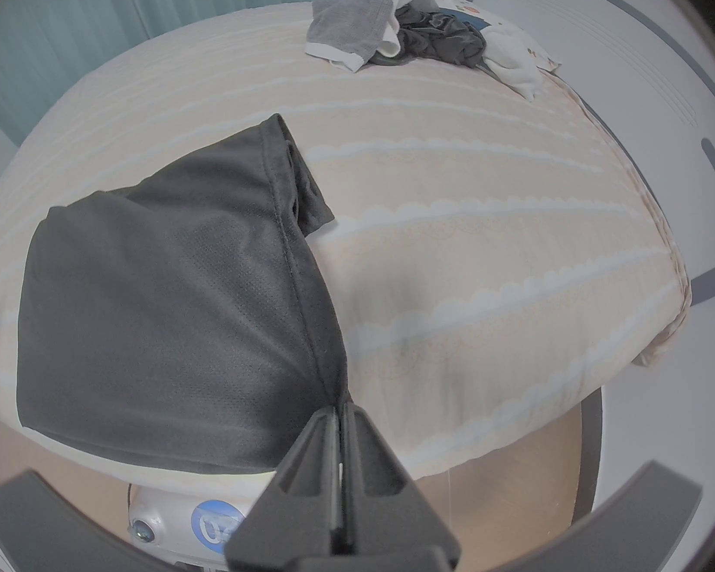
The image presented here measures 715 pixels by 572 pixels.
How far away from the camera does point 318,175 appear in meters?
0.163

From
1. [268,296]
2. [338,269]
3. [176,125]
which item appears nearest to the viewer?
[268,296]

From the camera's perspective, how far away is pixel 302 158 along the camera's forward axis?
6.09 inches

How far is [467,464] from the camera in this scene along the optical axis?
0.121 meters

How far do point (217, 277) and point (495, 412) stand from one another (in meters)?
0.190

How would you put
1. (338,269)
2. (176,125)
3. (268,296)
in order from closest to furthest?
(268,296) < (338,269) < (176,125)

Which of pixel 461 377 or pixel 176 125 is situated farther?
pixel 176 125

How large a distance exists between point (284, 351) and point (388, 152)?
179 mm

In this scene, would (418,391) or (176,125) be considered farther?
(176,125)

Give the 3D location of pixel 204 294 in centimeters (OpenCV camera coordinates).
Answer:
(-8.3, 0.4, 10.5)

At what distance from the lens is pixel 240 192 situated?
12.6 cm

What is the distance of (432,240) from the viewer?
0.155 metres

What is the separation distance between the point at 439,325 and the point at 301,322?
0.272ft

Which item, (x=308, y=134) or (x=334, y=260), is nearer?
(x=334, y=260)

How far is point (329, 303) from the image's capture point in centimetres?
11.7

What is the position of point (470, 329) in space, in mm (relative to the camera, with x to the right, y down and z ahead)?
(73, 27, 137)

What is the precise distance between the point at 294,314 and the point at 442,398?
0.098 meters

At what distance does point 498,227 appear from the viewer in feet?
0.559

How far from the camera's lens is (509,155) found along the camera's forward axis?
212 millimetres

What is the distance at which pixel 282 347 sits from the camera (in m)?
0.108

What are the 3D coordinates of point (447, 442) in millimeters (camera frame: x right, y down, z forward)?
(57, 95, 116)

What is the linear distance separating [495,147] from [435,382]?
0.256 m

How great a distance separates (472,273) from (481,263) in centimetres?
1.3
